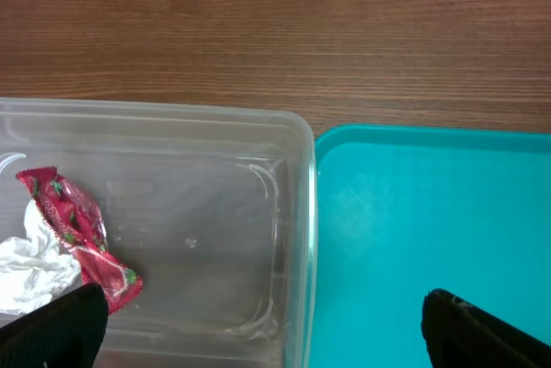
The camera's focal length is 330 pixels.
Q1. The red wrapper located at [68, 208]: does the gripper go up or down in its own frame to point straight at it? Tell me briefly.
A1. Shift down.

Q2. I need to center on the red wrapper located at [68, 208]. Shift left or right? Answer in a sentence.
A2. Horizontally, the red wrapper is offset from the gripper to the left.

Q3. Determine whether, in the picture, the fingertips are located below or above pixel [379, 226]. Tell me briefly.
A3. The fingertips appear below pixel [379, 226] in the picture.

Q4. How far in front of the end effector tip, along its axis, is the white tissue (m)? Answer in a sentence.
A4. Projected onto the approach axis, the distance from the fingertips to the white tissue comes to 0.125 m.

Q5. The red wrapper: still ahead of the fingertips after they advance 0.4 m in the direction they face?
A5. No

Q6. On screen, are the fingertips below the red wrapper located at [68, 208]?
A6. Yes.

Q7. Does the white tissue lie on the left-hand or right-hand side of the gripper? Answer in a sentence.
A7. To grasp the white tissue, the jaws have to slide left.

